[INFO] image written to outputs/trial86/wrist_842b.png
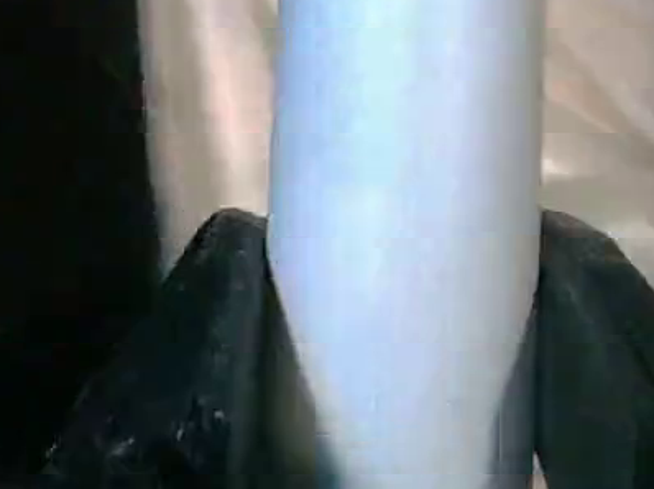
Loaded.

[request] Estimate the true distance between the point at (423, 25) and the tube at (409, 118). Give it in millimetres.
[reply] Just about 12 mm.
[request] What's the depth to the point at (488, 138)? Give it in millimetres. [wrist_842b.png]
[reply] 80 mm.
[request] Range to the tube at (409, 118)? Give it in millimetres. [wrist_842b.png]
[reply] Roughly 78 mm.
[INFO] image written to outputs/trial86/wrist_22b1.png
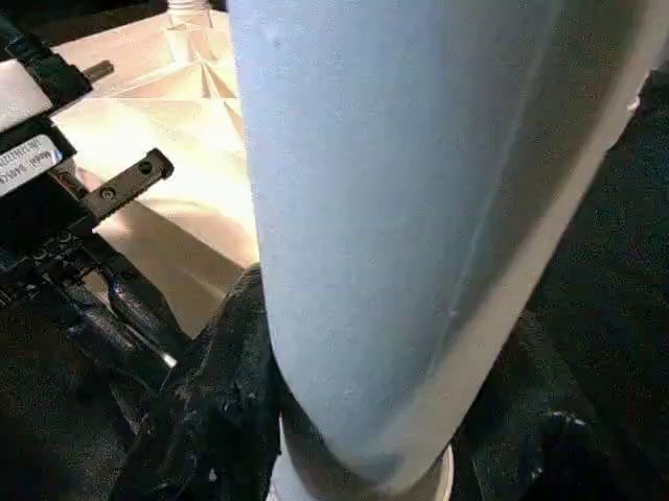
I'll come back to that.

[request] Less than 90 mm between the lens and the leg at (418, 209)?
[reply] Yes
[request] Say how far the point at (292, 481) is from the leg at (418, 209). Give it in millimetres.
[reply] 73 mm
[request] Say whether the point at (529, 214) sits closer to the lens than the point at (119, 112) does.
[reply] Yes
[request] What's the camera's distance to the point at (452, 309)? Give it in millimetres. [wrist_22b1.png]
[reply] I'd estimate 56 mm.
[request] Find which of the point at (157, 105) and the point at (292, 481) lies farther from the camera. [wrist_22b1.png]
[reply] I'd go with the point at (157, 105).
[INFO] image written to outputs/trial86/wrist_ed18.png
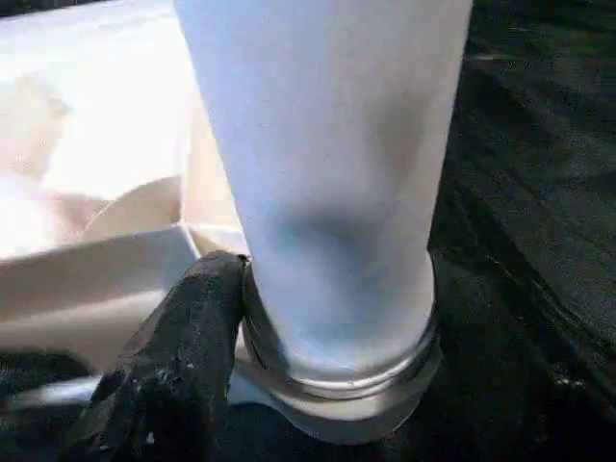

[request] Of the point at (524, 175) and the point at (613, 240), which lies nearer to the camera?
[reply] That would be the point at (613, 240).
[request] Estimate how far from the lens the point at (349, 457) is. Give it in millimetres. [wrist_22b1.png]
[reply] Somewhere near 77 mm.
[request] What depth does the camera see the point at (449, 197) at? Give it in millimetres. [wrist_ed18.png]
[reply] Roughly 166 mm from the viewpoint.
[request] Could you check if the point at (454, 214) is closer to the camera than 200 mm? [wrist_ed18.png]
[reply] Yes
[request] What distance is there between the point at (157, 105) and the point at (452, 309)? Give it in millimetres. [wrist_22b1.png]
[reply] 360 mm
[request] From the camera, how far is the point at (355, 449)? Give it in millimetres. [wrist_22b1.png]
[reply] I'd estimate 75 mm.
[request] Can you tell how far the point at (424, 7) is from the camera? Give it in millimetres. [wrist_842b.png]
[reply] It's 77 mm away.
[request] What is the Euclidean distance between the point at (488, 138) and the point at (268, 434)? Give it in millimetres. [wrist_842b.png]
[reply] I'd say 48 mm.
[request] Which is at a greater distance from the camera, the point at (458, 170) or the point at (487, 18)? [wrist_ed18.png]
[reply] The point at (487, 18) is further.
